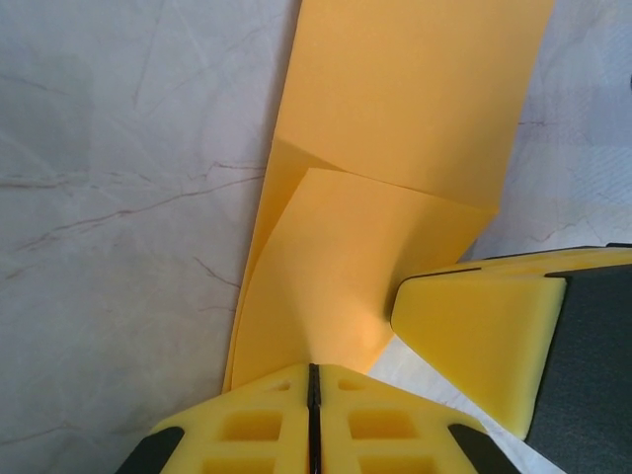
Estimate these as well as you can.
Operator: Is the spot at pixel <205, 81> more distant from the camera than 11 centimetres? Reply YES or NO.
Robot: NO
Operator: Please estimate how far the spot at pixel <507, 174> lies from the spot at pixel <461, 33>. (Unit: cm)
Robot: 5.5 centimetres
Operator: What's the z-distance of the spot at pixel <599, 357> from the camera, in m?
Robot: 0.075 metres
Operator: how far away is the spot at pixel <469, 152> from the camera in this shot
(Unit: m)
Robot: 0.117 metres
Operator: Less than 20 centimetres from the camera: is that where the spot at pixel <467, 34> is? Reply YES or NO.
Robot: YES
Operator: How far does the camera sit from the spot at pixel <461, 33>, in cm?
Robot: 10.3 centimetres
